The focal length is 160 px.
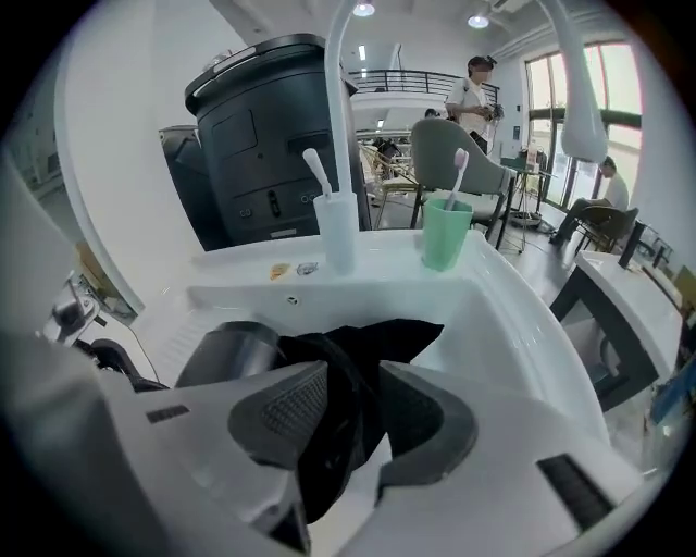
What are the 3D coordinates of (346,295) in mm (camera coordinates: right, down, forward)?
(-8, 26, 247)

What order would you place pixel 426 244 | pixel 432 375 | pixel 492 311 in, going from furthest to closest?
1. pixel 426 244
2. pixel 492 311
3. pixel 432 375

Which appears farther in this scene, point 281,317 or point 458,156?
point 281,317

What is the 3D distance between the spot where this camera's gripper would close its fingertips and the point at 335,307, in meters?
0.157

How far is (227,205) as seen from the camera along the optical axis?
468 mm

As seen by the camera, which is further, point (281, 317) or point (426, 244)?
point (281, 317)

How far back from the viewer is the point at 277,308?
27.9 cm

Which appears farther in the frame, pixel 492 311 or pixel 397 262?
pixel 397 262

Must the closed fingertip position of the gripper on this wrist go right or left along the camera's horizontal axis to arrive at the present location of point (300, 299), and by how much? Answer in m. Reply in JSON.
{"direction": "left", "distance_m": 0.077}

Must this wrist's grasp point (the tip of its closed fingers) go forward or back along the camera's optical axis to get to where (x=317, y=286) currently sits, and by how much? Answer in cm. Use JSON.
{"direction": "forward", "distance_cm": 14.0}

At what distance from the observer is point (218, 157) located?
368 millimetres

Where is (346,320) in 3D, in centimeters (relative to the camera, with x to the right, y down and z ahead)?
(-0.9, 7.2, 27.3)

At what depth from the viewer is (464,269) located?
22.2 centimetres

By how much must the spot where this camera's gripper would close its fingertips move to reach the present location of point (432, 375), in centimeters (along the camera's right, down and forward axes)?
(5.0, 0.0, -3.1)

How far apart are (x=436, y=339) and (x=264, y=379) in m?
0.274

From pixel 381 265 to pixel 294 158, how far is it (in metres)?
0.416

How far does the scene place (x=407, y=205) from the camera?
2.181m

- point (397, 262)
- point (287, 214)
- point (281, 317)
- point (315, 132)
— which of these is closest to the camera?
point (397, 262)

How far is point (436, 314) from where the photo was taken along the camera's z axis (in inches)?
9.60

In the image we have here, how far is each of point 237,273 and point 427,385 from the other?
1.173 ft

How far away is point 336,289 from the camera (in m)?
0.245

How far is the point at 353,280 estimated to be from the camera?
23.8cm

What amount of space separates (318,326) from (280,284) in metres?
0.103

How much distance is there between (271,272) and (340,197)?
0.187 m

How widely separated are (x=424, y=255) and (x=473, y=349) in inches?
6.05

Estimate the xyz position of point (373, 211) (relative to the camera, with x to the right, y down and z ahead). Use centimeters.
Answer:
(30.3, -92.7, 217.8)

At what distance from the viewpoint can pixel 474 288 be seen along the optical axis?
200 mm
